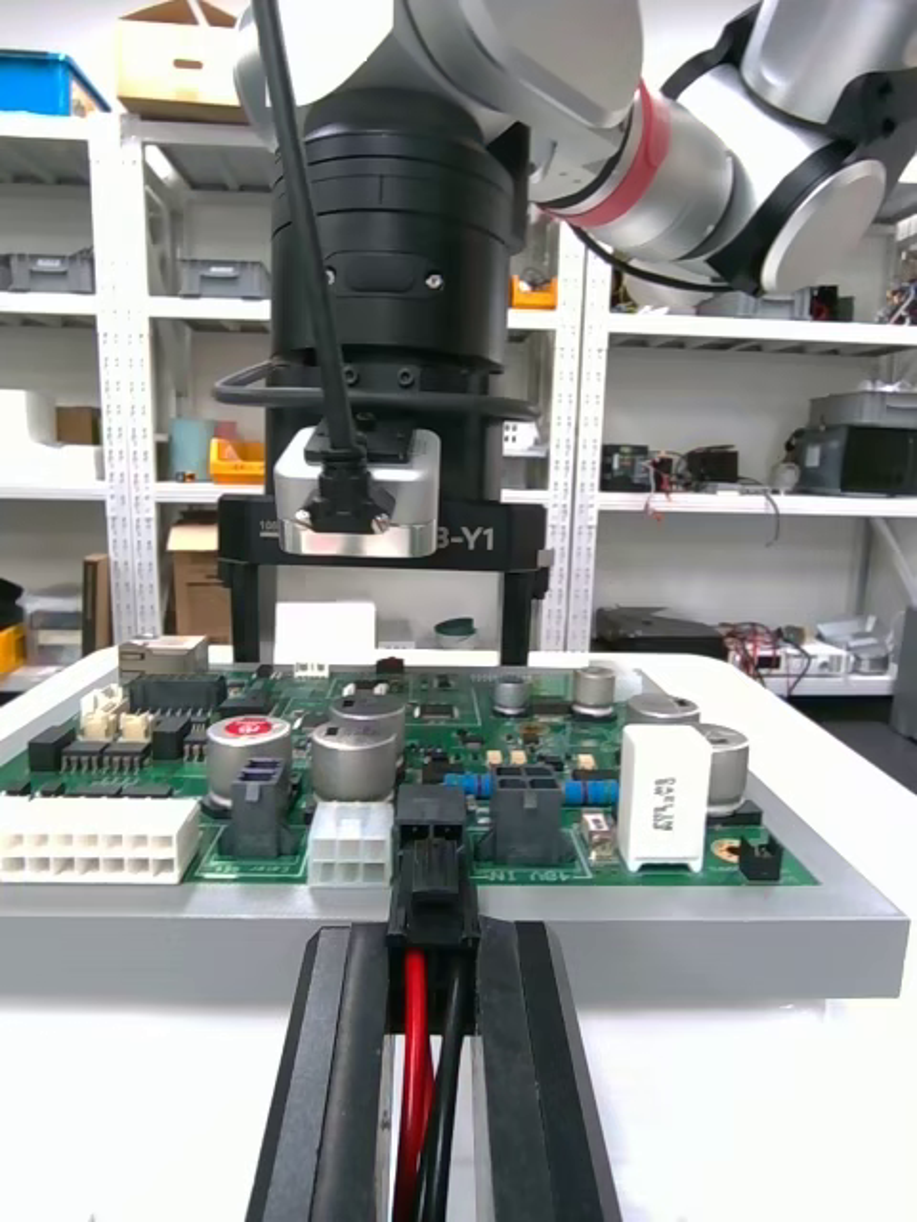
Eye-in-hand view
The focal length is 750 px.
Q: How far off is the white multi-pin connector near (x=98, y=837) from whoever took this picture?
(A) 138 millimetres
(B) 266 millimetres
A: A
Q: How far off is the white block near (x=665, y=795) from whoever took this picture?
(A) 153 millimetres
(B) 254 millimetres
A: A
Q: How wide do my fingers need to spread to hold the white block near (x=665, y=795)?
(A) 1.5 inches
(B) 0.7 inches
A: B
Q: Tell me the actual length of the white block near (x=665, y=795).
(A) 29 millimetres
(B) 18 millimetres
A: A
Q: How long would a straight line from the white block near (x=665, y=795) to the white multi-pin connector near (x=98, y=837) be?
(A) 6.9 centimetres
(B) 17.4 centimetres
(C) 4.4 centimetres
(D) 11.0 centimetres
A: D
